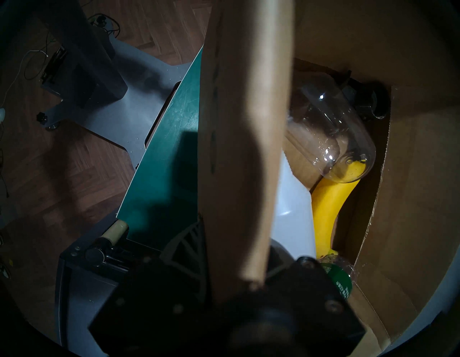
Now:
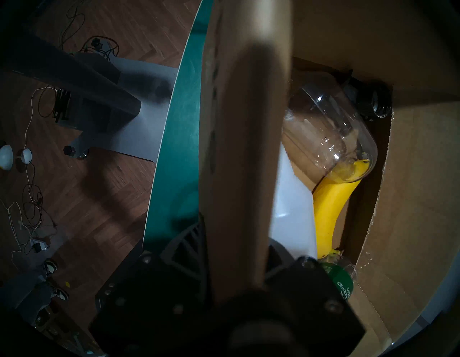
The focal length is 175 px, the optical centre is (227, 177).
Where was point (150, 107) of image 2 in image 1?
[136, 95]
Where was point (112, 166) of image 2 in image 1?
[80, 145]
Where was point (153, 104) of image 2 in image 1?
[139, 92]
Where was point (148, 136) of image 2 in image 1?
[126, 121]
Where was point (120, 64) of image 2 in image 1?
[117, 46]
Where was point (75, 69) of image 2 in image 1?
[86, 33]
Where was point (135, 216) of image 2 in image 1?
[91, 202]
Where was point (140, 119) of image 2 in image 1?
[122, 103]
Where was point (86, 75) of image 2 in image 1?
[92, 43]
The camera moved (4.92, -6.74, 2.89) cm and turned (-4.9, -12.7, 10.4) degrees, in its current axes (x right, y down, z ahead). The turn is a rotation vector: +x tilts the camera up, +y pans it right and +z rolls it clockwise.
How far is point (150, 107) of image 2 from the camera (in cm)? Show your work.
Match in image 1: (136, 95)
Lens distortion: too large to triangulate
Depth ≈ 94.8 cm
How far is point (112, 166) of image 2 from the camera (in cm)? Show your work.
Match in image 1: (80, 145)
Lens distortion: too large to triangulate
Depth ≈ 106.6 cm
